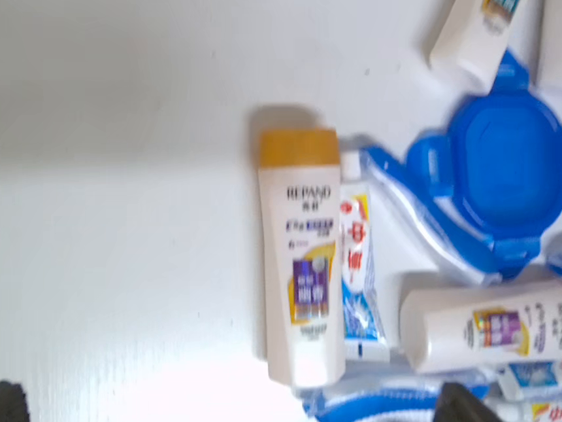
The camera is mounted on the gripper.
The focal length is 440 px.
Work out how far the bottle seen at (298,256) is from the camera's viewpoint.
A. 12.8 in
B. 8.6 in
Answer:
B
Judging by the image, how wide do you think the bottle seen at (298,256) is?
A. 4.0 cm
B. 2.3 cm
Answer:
A
